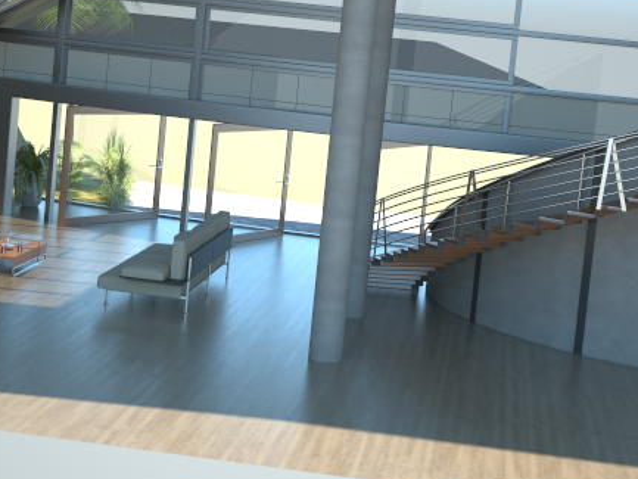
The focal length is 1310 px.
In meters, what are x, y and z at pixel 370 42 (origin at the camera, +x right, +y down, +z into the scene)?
(0.56, -2.15, 14.13)

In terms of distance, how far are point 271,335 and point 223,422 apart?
3.45 meters

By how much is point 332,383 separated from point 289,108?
25.5ft

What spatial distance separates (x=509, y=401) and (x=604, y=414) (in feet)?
3.25

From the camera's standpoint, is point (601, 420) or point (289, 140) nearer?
point (601, 420)

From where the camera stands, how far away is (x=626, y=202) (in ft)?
49.0

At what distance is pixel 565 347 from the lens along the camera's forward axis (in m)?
16.2

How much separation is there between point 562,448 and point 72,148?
37.6ft

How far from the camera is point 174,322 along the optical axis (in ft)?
51.9

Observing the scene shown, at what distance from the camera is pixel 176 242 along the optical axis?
52.8ft

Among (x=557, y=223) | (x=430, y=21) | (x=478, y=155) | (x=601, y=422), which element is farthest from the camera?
(x=478, y=155)

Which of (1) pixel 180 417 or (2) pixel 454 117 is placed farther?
(2) pixel 454 117

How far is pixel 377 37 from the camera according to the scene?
16.3 m

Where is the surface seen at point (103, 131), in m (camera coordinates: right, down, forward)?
(-3.57, -1.79, 21.79)

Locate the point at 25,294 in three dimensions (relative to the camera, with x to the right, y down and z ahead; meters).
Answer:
(-3.65, 0.67, 16.54)

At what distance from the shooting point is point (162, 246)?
60.5 feet

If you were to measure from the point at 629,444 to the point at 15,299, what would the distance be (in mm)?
7649

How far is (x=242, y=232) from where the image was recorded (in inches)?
851

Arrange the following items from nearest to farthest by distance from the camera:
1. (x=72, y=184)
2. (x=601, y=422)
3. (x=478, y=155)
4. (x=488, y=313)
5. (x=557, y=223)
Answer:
(x=601, y=422) < (x=557, y=223) < (x=488, y=313) < (x=72, y=184) < (x=478, y=155)

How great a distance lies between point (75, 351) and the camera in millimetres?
14149

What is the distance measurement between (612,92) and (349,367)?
8003 mm

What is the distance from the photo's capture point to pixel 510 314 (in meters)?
16.7

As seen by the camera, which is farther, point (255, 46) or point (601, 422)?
point (255, 46)
